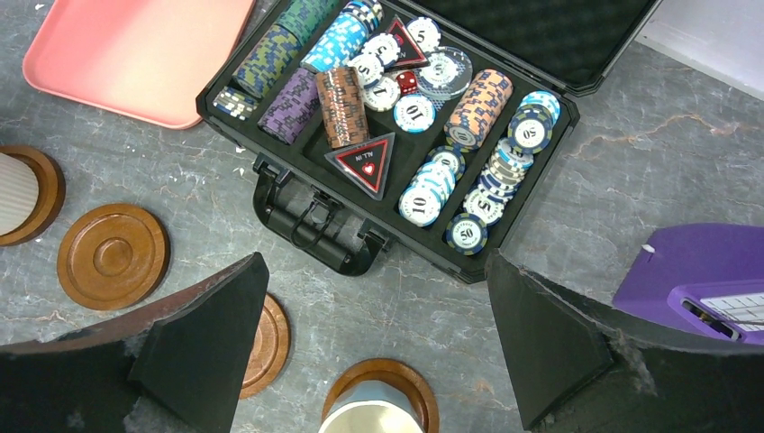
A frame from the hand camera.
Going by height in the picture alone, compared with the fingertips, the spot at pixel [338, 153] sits higher.
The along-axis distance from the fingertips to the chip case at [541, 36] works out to 30.3 cm.
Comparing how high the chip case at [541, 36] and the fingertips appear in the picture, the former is higher.
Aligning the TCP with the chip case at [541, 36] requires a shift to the right.
